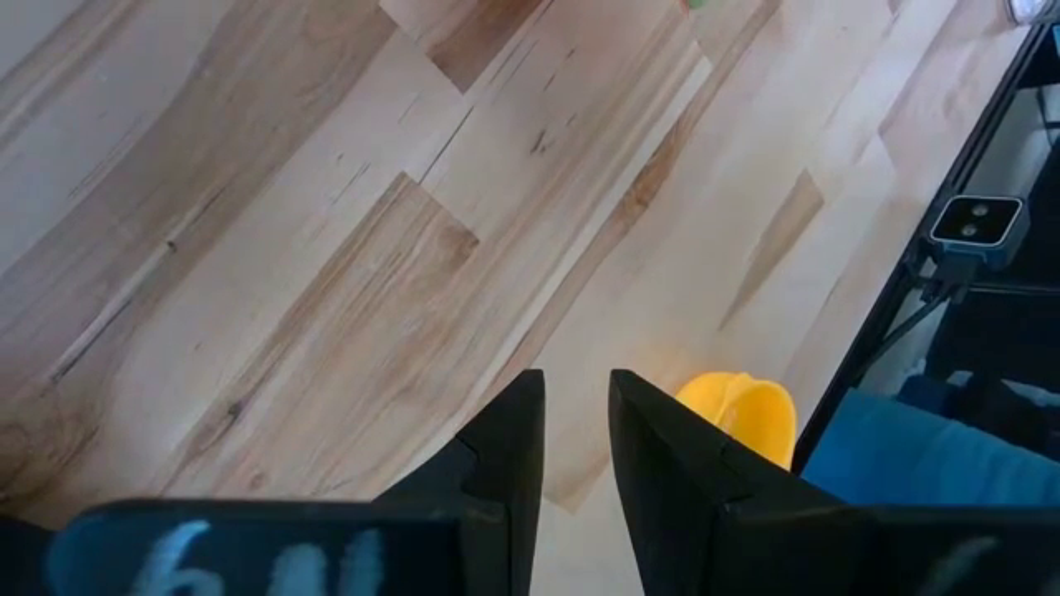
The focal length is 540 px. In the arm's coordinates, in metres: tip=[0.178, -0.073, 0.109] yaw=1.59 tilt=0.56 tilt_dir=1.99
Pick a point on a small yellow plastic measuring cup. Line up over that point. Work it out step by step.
Small yellow plastic measuring cup: at (746, 404)
Spot straight below the gripper: (403, 314)
Error right in the image: about 0.177 m
Error up in the image: about -0.061 m
Image right, in the arm's axes = (cos(yaw), sin(yaw)) = (cos(1.59), sin(1.59)) = (-0.019, 1.000)
Image up, in the arm's axes = (-sin(yaw), cos(yaw)) = (-1.000, -0.019)
Move = error right * image right + error up * image up = 0.177 * (-0.019, 1.000) + (-0.061) * (-1.000, -0.019) = (0.058, 0.178) m
New position = tip + move = (0.178, -0.073) + (0.058, 0.178) = (0.236, 0.105) m
Length of the move = sqrt(0.058^2 + 0.178^2) = 0.187 m
Lined up already (within 0.02 m)? 0.187 >= 0.02, so no
